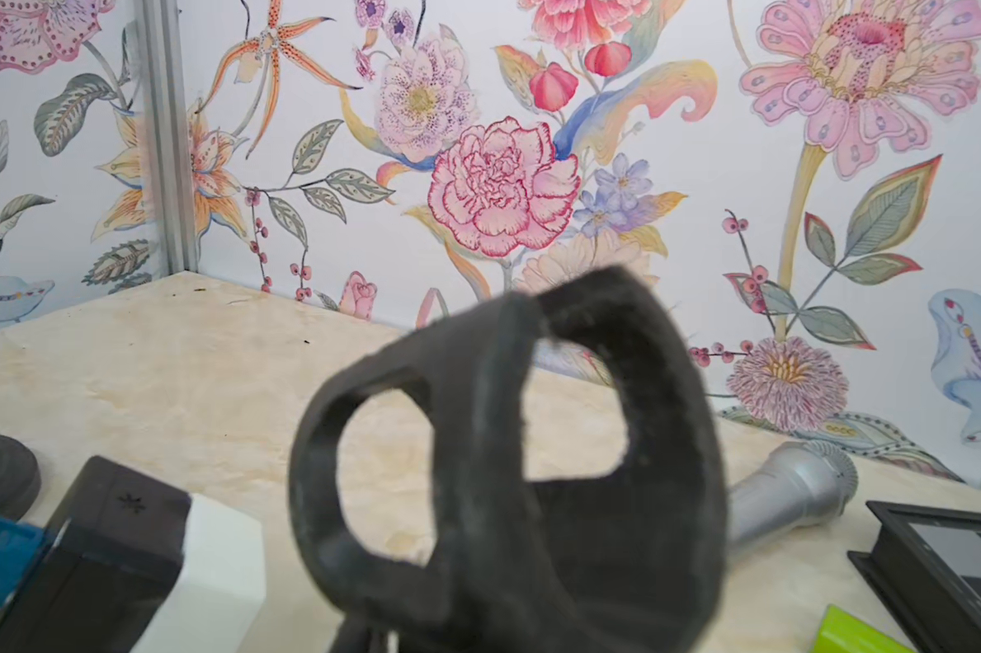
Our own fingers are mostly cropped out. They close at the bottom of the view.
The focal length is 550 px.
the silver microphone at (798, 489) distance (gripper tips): 34.2 cm.
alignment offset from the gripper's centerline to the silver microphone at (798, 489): 21.7 cm right / 16.8 cm down.
